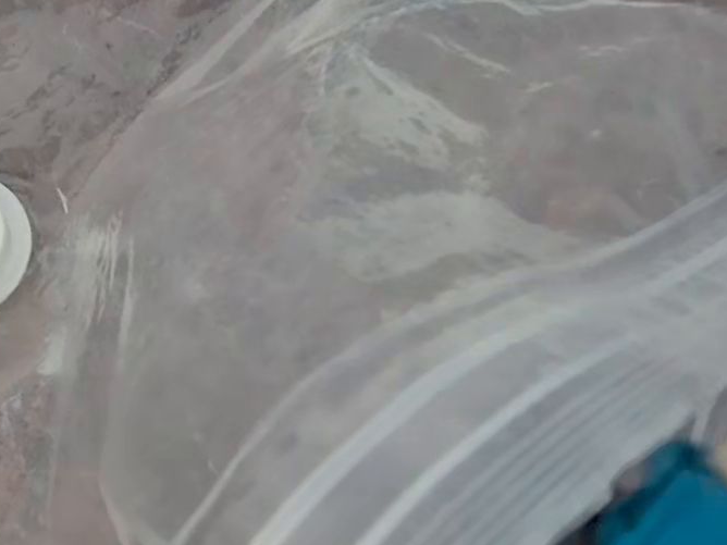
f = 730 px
Give the 3D distance separating the point at (x=24, y=506) and the point at (x=212, y=76). (in mm) Digits only.
162

How far into the scene is the point at (x=24, y=506), counting from the camera, in mm? Digits only.
229

What's the distance to the point at (x=103, y=322) from the camera position, in mm? Digits only.
248

Let me check the distance from the point at (x=17, y=277) to the point at (x=123, y=116). (in mm) Digits only.
69

